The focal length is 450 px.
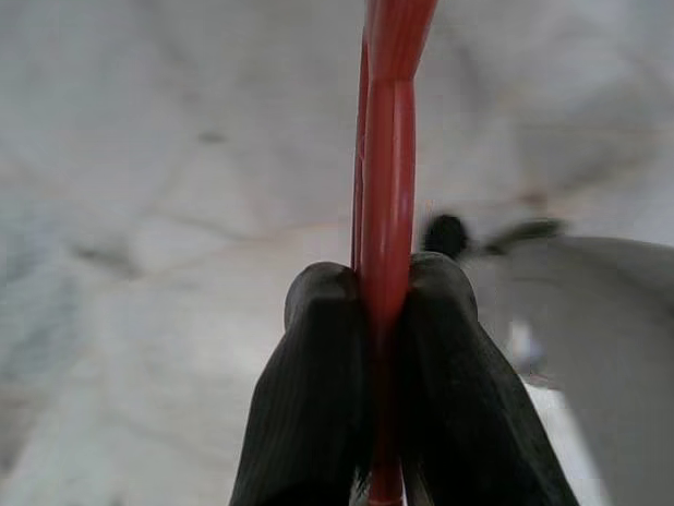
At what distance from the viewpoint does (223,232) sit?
58.4cm

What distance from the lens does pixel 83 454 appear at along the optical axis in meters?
0.682

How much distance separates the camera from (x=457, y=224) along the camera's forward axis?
1.863ft

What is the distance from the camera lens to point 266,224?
0.575m

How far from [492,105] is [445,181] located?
112 millimetres

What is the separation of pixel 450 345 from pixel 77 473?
2.707ft

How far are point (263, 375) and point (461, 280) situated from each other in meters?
0.040

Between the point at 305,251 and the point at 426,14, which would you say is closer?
the point at 426,14

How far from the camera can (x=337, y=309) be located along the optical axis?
0.067m

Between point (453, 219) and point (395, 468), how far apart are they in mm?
519

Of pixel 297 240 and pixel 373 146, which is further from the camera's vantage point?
pixel 297 240

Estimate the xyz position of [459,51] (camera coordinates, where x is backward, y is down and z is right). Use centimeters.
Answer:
(-54.7, -25.2, 15.4)

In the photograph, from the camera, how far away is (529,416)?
0.058 m

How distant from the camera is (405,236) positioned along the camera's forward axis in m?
0.075

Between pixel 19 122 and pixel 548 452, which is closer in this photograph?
pixel 548 452

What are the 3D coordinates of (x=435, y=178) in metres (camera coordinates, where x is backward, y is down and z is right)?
(-0.564, -0.096, 0.127)

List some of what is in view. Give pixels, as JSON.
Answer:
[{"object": "red hanger", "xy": [386, 185]}]

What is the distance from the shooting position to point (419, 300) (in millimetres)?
71
